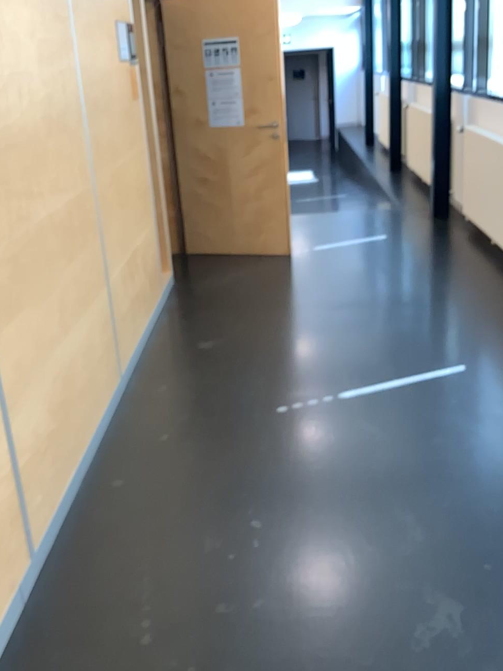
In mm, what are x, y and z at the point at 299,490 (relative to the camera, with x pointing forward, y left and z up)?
(3182, -184, -598)

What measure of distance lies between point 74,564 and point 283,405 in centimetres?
147

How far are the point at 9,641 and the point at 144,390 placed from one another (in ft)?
6.33

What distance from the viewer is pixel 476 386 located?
4.06 meters

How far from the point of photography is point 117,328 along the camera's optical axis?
14.6 feet

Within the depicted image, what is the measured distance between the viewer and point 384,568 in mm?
2656

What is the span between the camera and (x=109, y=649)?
236 centimetres

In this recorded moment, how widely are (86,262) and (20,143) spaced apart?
3.26 ft

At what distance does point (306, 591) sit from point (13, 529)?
0.94 metres

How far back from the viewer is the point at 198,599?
256 cm

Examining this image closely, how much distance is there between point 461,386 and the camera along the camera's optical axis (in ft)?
13.4

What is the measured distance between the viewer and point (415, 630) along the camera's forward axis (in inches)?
92.7

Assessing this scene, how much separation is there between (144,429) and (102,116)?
1.67m

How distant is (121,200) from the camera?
4.79 m

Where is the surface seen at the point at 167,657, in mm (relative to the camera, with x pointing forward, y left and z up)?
(2312, 236, -905)

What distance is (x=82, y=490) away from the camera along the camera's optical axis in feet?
10.8

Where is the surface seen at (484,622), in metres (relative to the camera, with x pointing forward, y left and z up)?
(2.37, -0.67, -0.82)
